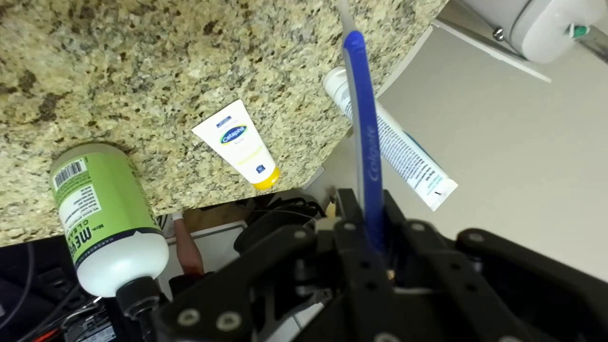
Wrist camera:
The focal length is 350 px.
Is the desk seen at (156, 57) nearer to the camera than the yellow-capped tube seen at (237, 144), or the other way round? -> desk
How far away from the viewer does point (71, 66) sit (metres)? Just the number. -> 0.244
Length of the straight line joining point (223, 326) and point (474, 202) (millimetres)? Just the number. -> 1382
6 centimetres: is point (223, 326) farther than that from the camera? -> yes
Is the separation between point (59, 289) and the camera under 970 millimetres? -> yes
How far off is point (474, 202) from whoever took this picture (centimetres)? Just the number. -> 129.8
